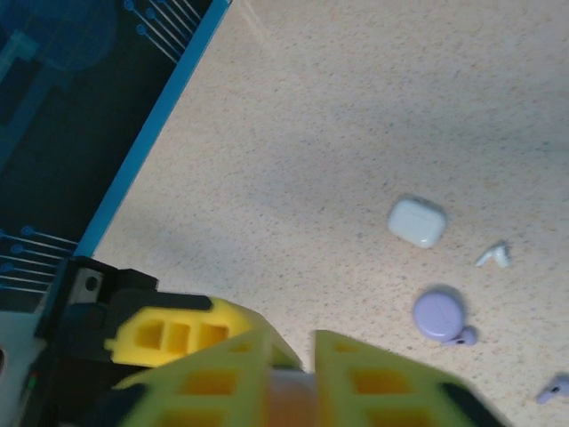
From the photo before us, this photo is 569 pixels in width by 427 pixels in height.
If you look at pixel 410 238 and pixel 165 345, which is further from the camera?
pixel 410 238

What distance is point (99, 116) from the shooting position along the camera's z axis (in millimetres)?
655

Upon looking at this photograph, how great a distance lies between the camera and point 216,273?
509mm

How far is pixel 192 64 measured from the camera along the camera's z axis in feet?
2.33

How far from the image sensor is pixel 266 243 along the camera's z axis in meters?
0.49

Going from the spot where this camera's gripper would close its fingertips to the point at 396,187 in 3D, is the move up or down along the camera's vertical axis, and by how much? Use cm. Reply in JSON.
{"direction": "up", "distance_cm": 7.1}

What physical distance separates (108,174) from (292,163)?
42.0 centimetres

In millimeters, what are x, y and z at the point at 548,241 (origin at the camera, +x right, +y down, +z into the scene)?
(260, 24, 340)

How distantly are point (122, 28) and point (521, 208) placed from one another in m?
0.70

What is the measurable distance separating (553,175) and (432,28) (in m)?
0.26

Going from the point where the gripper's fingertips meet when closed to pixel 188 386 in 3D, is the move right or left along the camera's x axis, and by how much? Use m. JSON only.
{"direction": "left", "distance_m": 0.021}

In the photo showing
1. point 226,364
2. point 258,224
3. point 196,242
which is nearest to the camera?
point 226,364

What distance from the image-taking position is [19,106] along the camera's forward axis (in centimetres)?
55.4

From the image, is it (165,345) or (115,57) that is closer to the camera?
(165,345)

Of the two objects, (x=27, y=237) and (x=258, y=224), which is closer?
(x=258, y=224)

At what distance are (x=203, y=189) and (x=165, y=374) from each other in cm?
52.6

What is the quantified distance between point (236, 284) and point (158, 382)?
0.43 m

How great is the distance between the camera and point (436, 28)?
473 mm

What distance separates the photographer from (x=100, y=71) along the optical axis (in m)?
0.63

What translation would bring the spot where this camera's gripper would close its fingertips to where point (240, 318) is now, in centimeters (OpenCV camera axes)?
(-1.7, 0.1, 2.8)

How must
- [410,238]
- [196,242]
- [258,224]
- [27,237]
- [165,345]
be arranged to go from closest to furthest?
[165,345], [410,238], [258,224], [196,242], [27,237]

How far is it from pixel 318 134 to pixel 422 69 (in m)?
0.16

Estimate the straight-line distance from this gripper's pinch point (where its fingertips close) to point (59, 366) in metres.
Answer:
0.09

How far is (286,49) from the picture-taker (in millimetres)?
592

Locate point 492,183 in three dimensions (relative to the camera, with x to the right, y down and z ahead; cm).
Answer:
(22.8, -3.7, 37.9)

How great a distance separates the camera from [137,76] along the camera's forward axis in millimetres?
686

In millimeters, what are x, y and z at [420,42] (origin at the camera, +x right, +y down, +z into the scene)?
(186, -242, 478)
